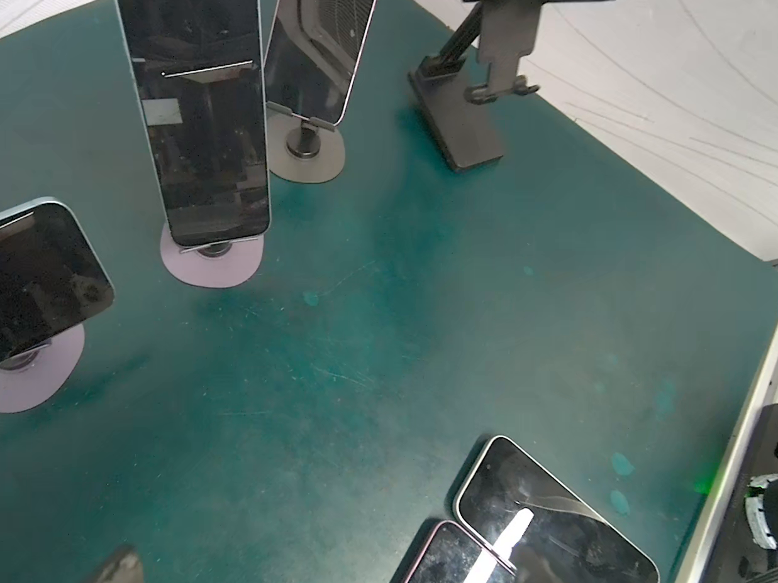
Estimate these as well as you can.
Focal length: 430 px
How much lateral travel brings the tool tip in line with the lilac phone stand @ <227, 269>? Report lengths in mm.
78 millimetres to the left
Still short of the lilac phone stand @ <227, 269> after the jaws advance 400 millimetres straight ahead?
No
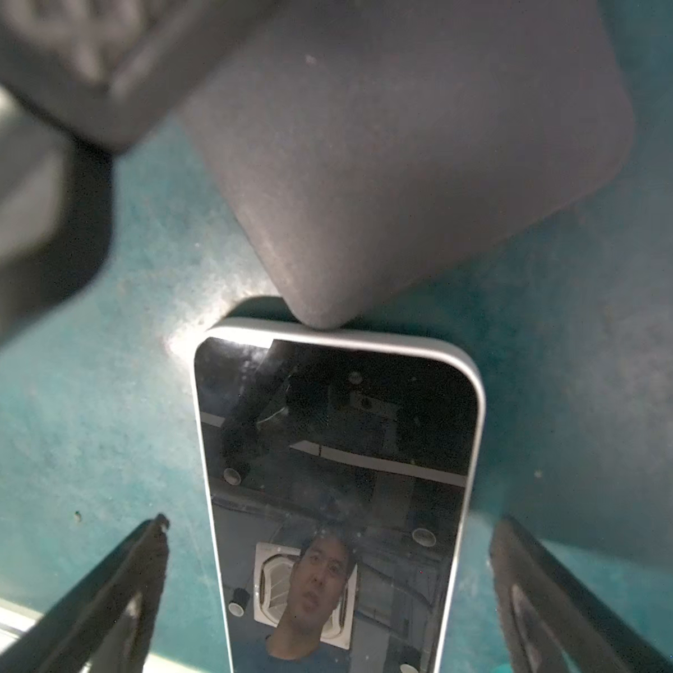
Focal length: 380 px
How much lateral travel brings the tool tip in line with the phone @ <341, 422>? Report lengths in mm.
4 millimetres to the right
